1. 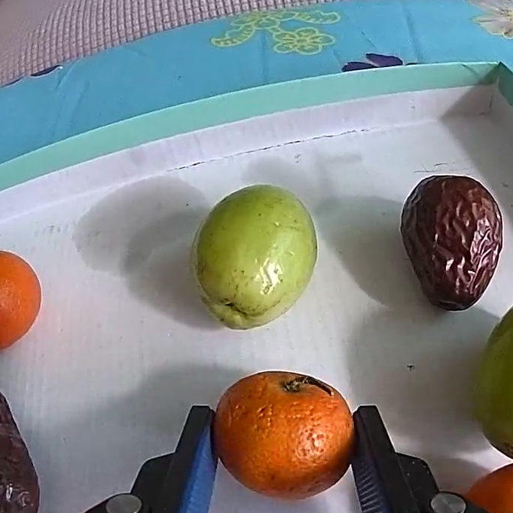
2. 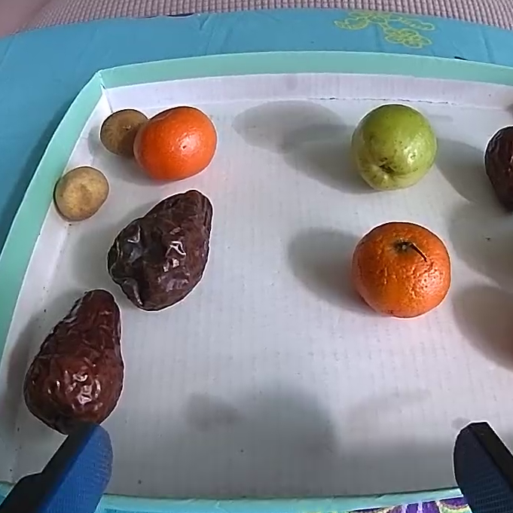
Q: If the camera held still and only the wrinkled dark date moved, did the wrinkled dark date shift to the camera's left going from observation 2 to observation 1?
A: No
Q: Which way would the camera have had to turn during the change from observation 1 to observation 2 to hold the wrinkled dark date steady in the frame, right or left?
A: Left
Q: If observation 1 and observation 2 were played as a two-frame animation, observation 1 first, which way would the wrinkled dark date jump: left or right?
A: Left
